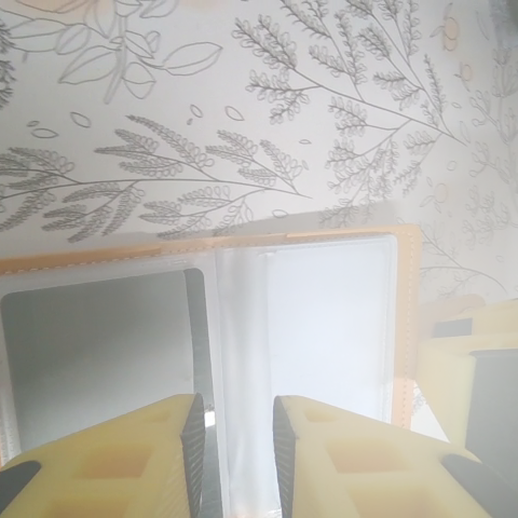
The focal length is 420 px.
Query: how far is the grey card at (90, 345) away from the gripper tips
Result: approx. 4.9 cm
